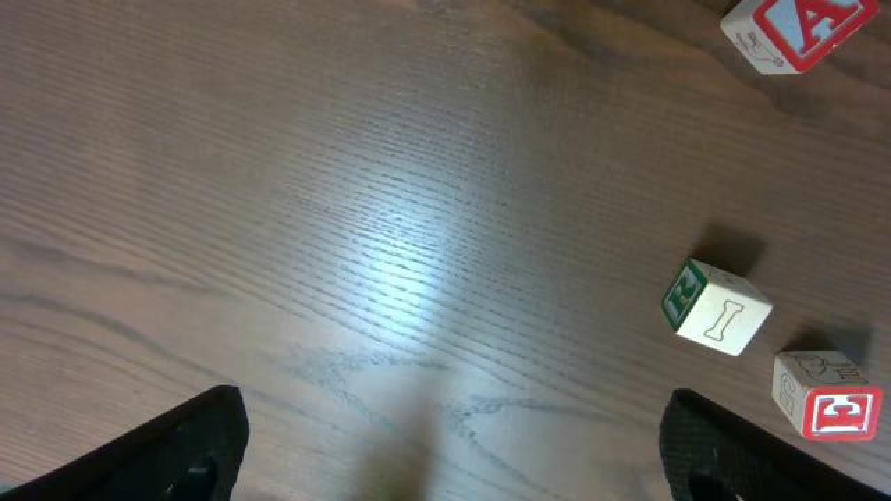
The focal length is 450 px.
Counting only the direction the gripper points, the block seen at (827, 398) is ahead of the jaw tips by 8.5 centimeters.
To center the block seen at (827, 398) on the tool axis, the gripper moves 17.5 centimeters to the right and 8.0 centimeters down.
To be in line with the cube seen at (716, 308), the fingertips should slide 11.9 centimeters to the right.
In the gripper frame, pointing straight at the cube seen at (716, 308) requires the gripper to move down.
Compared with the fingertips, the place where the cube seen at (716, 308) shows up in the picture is higher.
